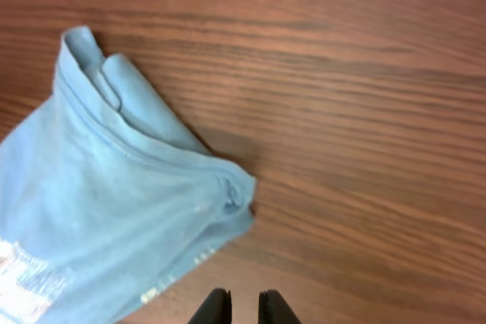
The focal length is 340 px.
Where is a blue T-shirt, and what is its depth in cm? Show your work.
Pixel: (100, 202)
Edges: (2, 143), (160, 291)
Apparent size = √((160 − 2)² + (291 − 143)²) = 216 px
True size ≈ 17.9 cm
Depth = focal length × true size ÷ apparent size = 340 × 17.9 ÷ 216 = 28.2 cm
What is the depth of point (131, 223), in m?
0.27
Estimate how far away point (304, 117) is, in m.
0.27
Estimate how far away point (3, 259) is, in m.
0.27
